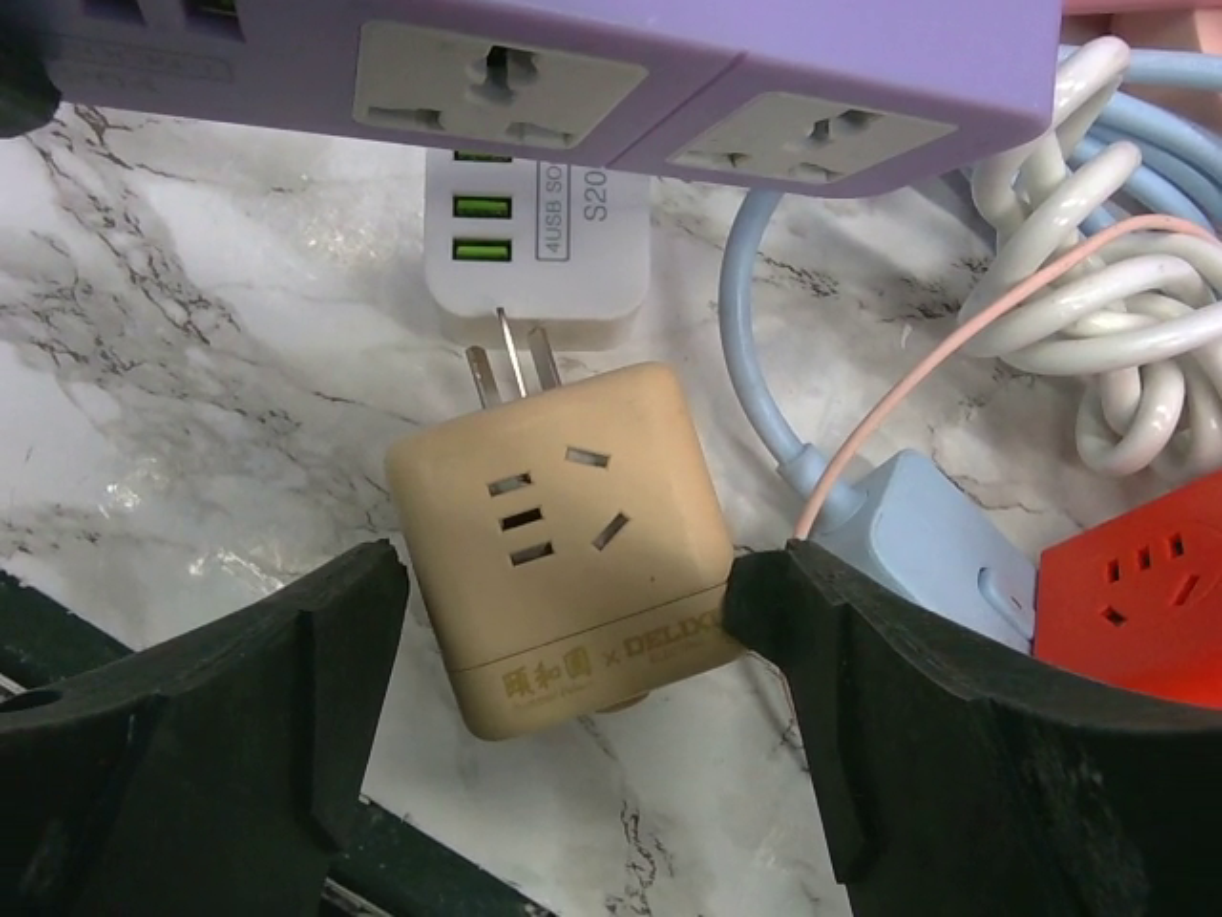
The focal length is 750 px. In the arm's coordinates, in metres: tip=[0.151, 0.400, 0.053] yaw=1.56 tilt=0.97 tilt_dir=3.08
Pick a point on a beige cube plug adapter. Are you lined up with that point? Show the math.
Beige cube plug adapter: pixel (569, 549)
Spot straight below the gripper: (585, 561)
Gap right in the picture ≈ -0.004 m
Gap up in the picture ≈ 0.003 m
Picture right, in the arm's axes = (cos(yaw), sin(yaw)) = (cos(1.56), sin(1.56)) = (0.011, 1.000)
Picture up, in the arm's axes = (-sin(yaw), cos(yaw)) = (-1.000, 0.011)
Move = gap right × picture right + gap up × picture up = -0.004 × (0.011, 1.000) + 0.003 × (-1.000, 0.011) = (-0.003, -0.004) m
Target = tip + move = (0.151, 0.400) + (-0.003, -0.004) = (0.148, 0.396) m
Distance to move = √((-0.003)² + (-0.004)²) = 0.005 m
Lined up (within 0.02 m)? 0.005 < 0.02, so yes
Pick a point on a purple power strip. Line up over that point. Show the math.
Purple power strip: pixel (808, 96)
Spot straight below the gripper: (585, 561)
Gap right in the picture ≈ 0.026 m
Gap up in the picture ≈ 0.061 m
Picture right, in the arm's axes = (cos(yaw), sin(yaw)) = (cos(1.56), sin(1.56)) = (0.011, 1.000)
Picture up, in the arm's axes = (-sin(yaw), cos(yaw)) = (-1.000, 0.011)
Move = gap right × picture right + gap up × picture up = 0.026 × (0.011, 1.000) + 0.061 × (-1.000, 0.011) = (-0.061, 0.027) m
Target = tip + move = (0.151, 0.400) + (-0.061, 0.027) = (0.090, 0.427) m
Distance to move = √((-0.061)² + 0.027²) = 0.067 m
Lined up to begin with (within 0.02 m)? 0.067 ≥ 0.02, so no
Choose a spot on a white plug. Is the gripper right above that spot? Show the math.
White plug: pixel (531, 239)
Spot straight below the gripper: (585, 561)
Gap right in the picture ≈ -0.012 m
Gap up in the picture ≈ 0.068 m
Picture right, in the arm's axes = (cos(yaw), sin(yaw)) = (cos(1.56), sin(1.56)) = (0.011, 1.000)
Picture up, in the arm's axes = (-sin(yaw), cos(yaw)) = (-1.000, 0.011)
Move = gap right × picture right + gap up × picture up = -0.012 × (0.011, 1.000) + 0.068 × (-1.000, 0.011) = (-0.068, -0.011) m
Target = tip + move = (0.151, 0.400) + (-0.068, -0.011) = (0.083, 0.389) m
Distance to move = √((-0.068)² + (-0.011)²) = 0.069 m
Lined up (within 0.02 m)? 0.069 ≥ 0.02, so no
